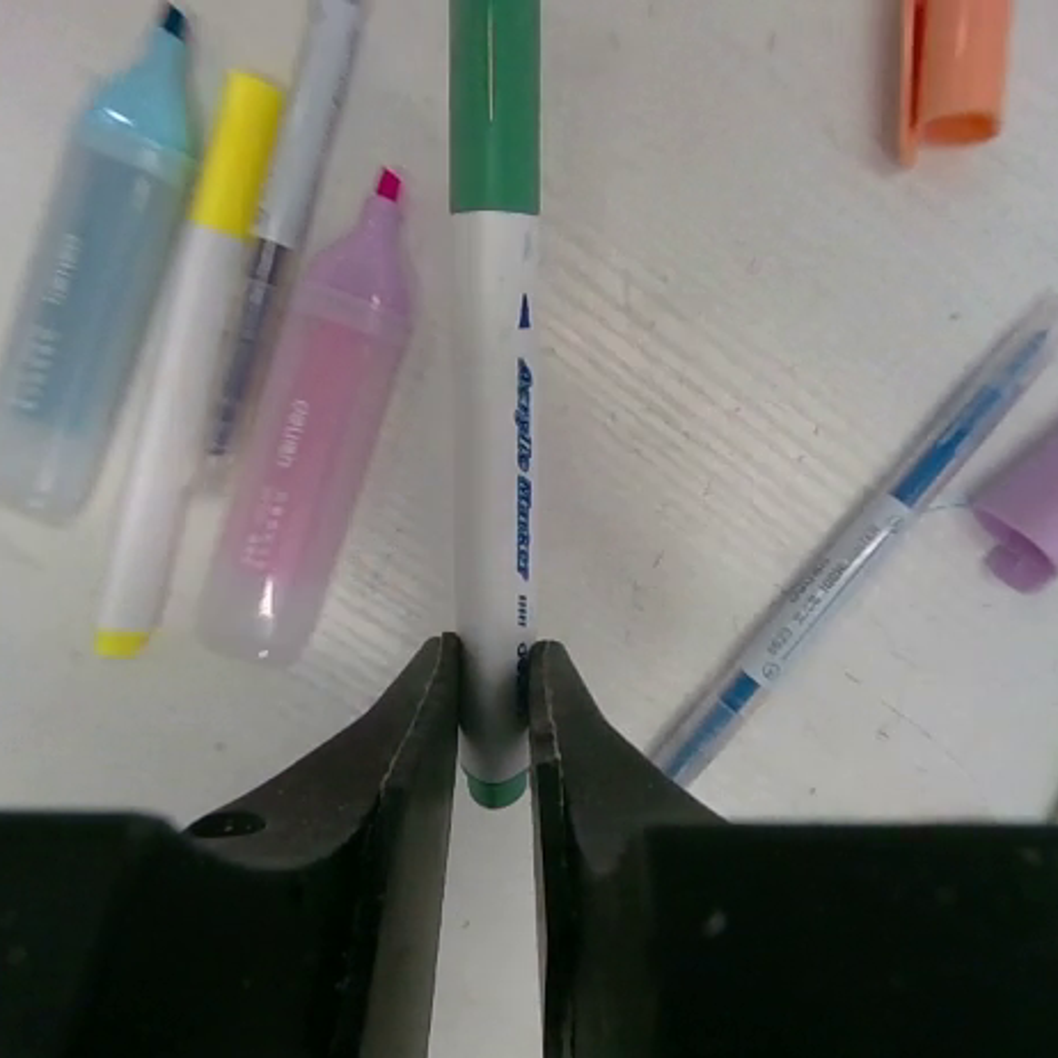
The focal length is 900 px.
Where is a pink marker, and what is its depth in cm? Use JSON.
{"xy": [346, 326], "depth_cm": 17.8}
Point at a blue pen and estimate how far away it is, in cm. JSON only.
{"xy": [1024, 349], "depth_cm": 18.8}
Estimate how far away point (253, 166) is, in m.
0.18
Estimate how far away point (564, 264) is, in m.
0.19
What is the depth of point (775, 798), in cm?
20.5
